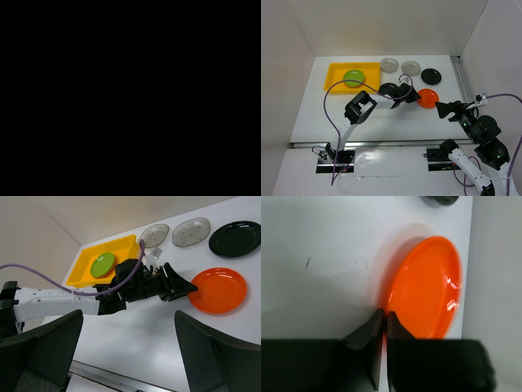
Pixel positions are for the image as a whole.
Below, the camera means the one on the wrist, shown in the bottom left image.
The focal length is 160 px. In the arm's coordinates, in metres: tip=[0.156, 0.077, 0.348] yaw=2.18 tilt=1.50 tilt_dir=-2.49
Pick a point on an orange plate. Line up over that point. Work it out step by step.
Orange plate: pixel (218, 290)
Where the gripper would land: (204, 369)
Gap right in the picture ≈ 0.088 m
Gap up in the picture ≈ 0.203 m
Picture right, in the arm's axes = (cos(yaw), sin(yaw)) = (cos(2.18), sin(2.18)) = (-0.572, 0.820)
Picture up, in the arm's axes = (-sin(yaw), cos(yaw)) = (-0.820, -0.572)
Move = gap right × picture right + gap up × picture up = 0.088 × (-0.572, 0.820) + 0.203 × (-0.820, -0.572) = (-0.217, -0.044) m
Goal = tip + move = (0.156, 0.077) + (-0.217, -0.044) = (-0.061, 0.033) m
Distance to move = √((-0.217)² + (-0.044)²) = 0.221 m
Lined up before moving (within 0.02 m)? 0.221 ≥ 0.02, so no
